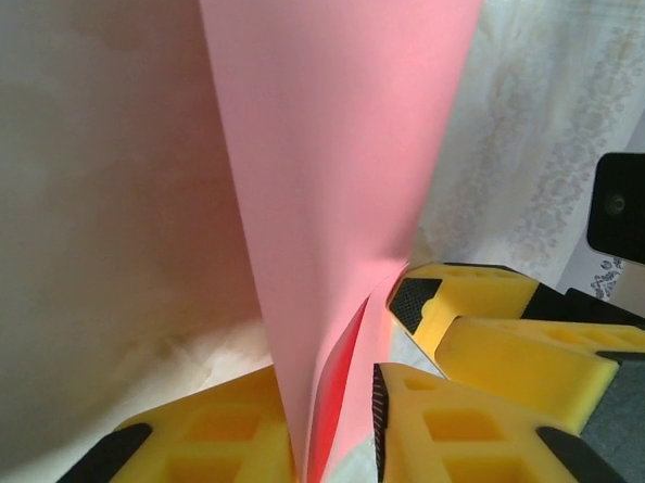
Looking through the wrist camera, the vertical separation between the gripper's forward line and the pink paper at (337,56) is 0.06 m up.
